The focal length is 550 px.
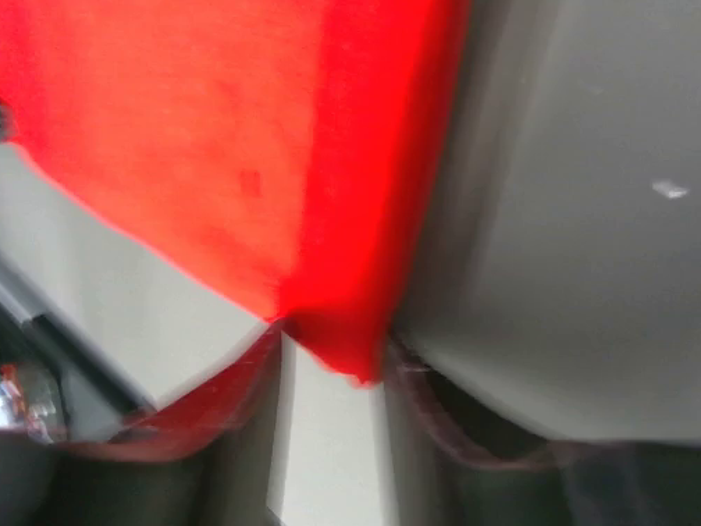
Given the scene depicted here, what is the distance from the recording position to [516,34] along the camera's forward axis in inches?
4.06

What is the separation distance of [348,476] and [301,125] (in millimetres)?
127

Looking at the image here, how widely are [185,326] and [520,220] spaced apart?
159 millimetres

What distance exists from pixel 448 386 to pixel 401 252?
44mm

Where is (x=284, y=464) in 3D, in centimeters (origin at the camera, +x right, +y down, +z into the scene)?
(-2.7, 8.1, 21.8)

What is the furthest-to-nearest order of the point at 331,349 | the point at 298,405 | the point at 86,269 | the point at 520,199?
the point at 86,269
the point at 298,405
the point at 331,349
the point at 520,199

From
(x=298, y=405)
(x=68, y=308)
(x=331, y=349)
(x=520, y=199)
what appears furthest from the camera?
(x=68, y=308)

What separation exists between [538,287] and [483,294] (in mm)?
14

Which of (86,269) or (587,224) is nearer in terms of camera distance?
(587,224)

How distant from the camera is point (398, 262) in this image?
0.438 ft

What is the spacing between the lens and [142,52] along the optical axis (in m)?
0.155

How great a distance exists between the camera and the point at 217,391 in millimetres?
91

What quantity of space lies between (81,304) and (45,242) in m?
0.040

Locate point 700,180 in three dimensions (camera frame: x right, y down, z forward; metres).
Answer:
(0.061, -0.014, 0.093)

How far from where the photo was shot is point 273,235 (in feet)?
0.497

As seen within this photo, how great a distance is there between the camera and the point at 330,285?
146 millimetres

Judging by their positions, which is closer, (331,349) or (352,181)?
(352,181)

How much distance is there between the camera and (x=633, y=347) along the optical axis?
11.1 centimetres

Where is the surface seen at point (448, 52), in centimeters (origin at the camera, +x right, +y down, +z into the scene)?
(1.9, -4.2, 10.6)

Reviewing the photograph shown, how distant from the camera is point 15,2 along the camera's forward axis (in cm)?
19.4

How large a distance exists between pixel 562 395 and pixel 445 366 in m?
0.031

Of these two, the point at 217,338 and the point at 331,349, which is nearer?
the point at 331,349

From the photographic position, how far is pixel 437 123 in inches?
4.51
